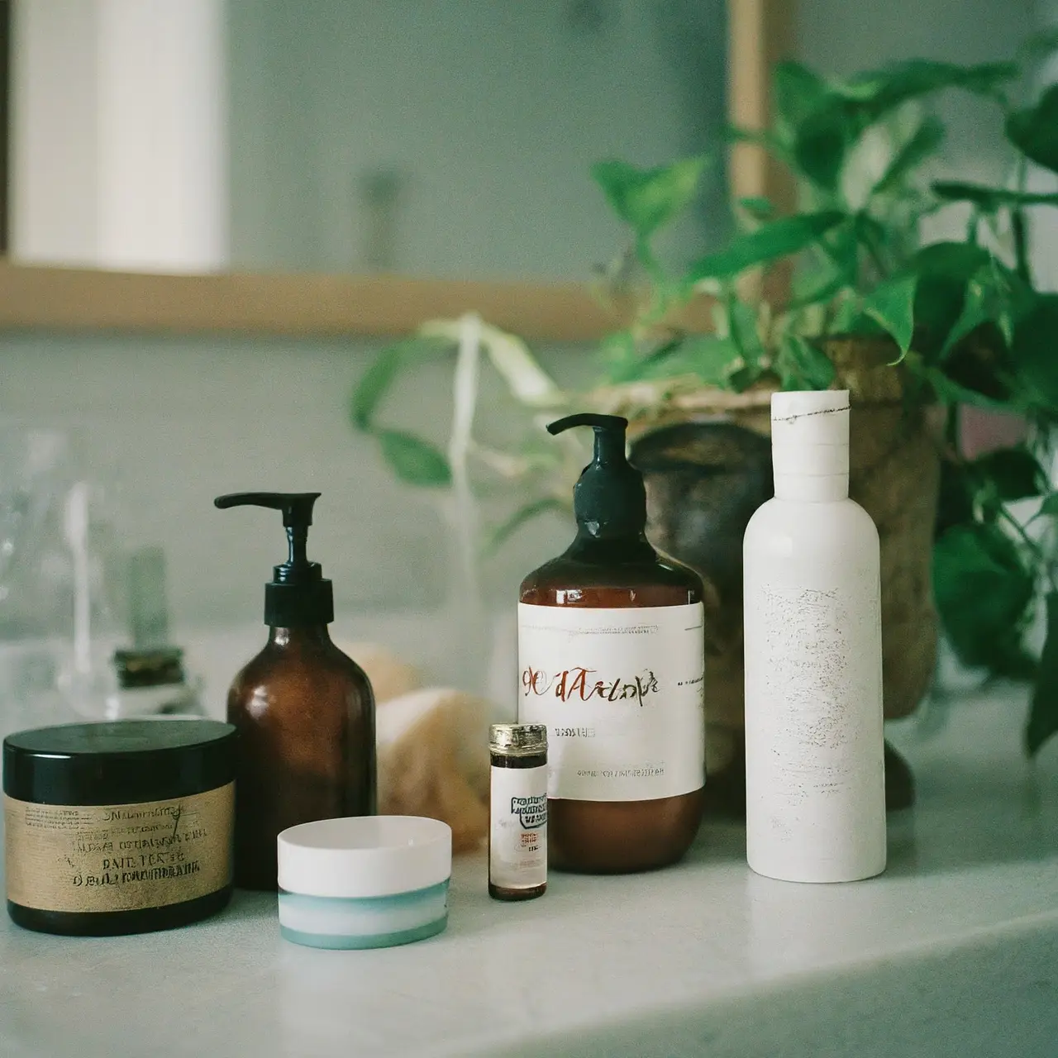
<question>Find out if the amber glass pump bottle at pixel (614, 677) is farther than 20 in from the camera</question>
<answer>yes</answer>
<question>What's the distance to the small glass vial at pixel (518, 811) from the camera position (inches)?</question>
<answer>27.8 in</answer>
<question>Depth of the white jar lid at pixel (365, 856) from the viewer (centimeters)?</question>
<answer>65.3 cm</answer>
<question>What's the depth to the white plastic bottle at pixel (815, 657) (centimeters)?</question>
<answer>71.6 cm</answer>
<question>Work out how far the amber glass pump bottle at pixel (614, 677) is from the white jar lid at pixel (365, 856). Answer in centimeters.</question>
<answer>13.0 cm</answer>
